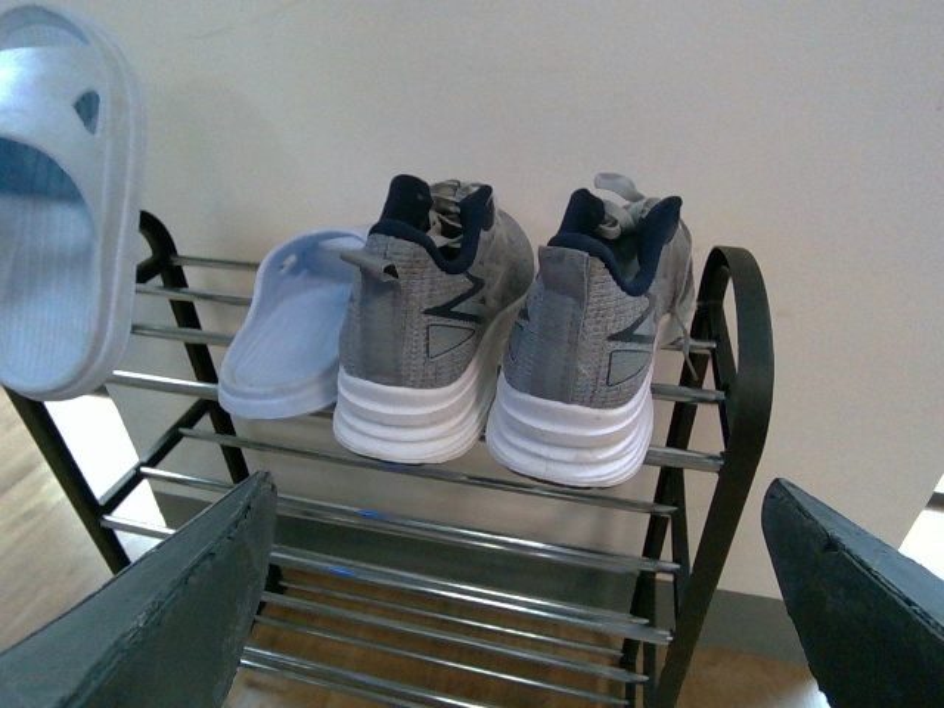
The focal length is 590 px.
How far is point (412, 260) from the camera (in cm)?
26.2
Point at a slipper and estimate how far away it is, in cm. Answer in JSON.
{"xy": [280, 365], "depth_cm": 35.2}
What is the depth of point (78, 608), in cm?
6.5
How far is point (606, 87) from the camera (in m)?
0.452
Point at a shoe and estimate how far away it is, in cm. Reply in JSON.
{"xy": [571, 412], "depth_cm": 27.1}
